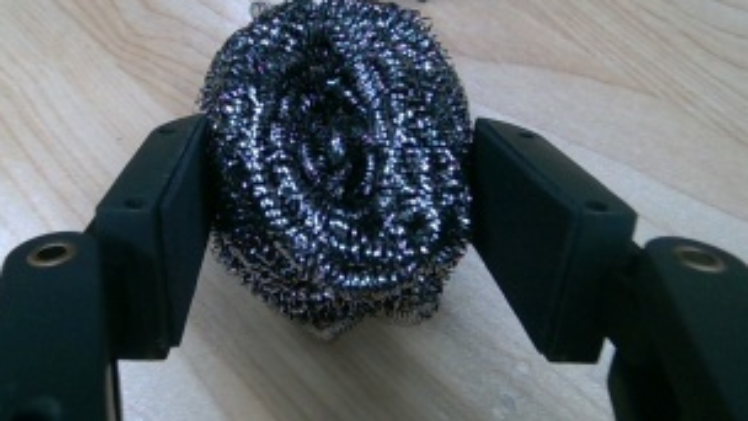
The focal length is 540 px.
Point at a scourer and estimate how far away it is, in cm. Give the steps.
Position in the image: (335, 104)
Opposite edges: (218, 175), (468, 153)
Size in pixels = √((468 - 218)² + (175 - 153)²) = 251 px
Real size ≈ 4.3 cm
Depth = focal length × real size / size in pixels = 540 × 4.3 / 251 = 9.3 cm
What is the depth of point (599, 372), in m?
0.116
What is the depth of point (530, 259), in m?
0.079
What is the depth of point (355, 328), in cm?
12.0
